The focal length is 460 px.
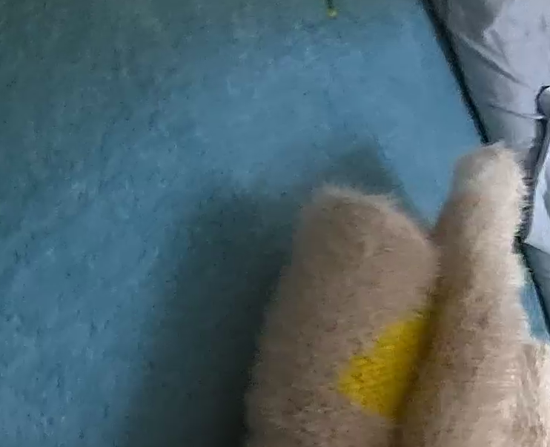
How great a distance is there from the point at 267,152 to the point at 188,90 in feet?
0.12

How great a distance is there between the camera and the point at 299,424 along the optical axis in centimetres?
9.0

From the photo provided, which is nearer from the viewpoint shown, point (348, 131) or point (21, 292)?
point (21, 292)

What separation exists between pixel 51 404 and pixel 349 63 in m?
0.20

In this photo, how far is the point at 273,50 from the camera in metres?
0.18

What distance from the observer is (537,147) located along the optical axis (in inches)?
13.59

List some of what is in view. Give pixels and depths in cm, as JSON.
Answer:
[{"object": "bed", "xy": [43, 181], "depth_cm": 10.4}, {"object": "sweater", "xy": [376, 404], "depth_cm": 9.0}]

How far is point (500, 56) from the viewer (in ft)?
1.04

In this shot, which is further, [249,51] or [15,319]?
[249,51]

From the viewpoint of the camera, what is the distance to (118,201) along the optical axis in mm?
118

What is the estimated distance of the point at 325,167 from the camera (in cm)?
18.7

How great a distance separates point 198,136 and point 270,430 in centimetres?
9.2

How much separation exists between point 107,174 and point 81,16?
5.2cm

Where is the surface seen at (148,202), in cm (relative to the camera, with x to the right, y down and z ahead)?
(-3.6, -0.7, 12.5)

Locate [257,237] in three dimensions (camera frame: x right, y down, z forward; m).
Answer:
(-0.006, 0.005, 0.152)

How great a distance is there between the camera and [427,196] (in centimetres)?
25.2

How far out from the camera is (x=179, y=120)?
0.457 feet

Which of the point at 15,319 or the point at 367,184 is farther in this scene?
the point at 367,184
